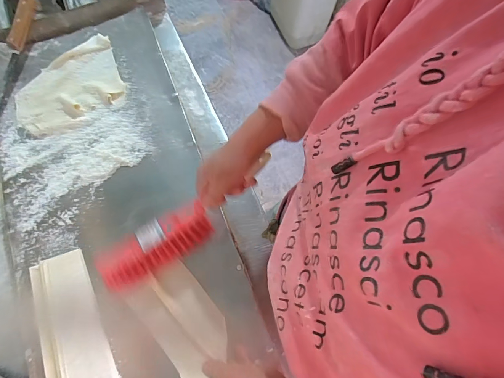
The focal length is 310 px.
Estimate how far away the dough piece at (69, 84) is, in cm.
59.9
